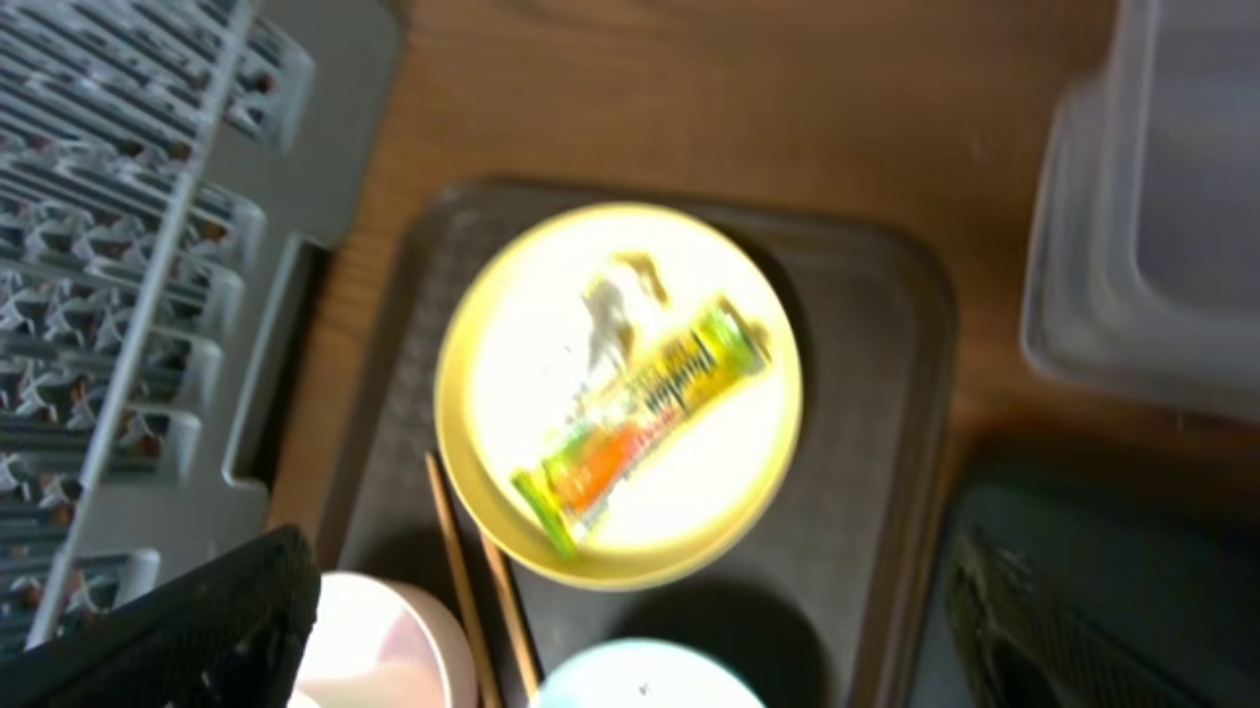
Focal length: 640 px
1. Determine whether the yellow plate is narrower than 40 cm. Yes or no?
yes
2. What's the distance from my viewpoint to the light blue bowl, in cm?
28.7 cm
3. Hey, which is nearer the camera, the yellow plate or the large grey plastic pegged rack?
the yellow plate
